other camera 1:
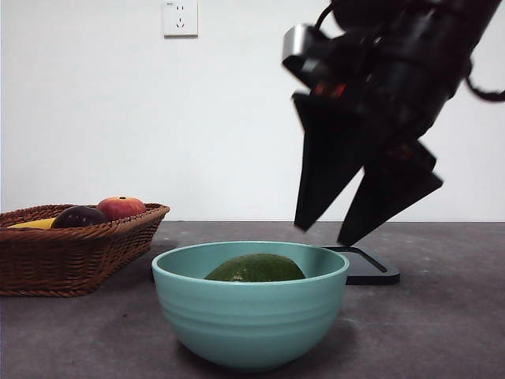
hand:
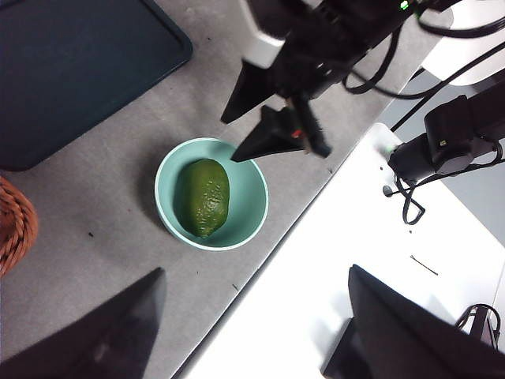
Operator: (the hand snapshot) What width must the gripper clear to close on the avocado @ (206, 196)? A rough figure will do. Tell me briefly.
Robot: 0.06m wide.
